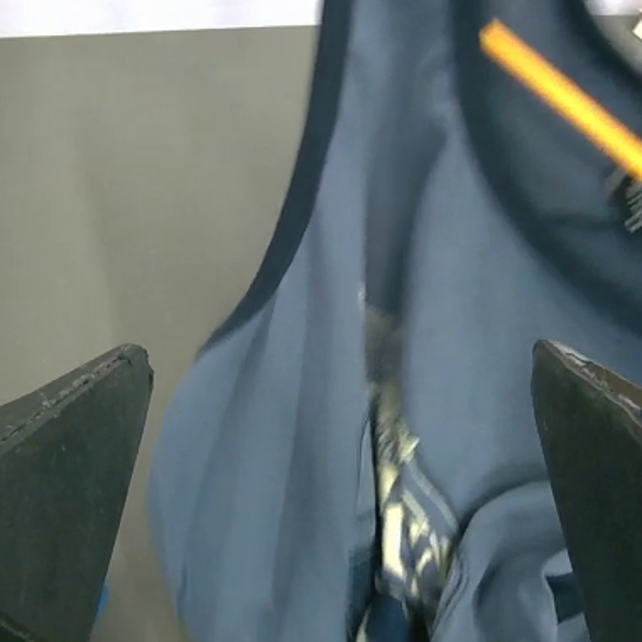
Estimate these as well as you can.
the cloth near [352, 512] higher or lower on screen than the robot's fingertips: lower
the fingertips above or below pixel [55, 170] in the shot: below
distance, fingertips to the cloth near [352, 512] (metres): 0.172
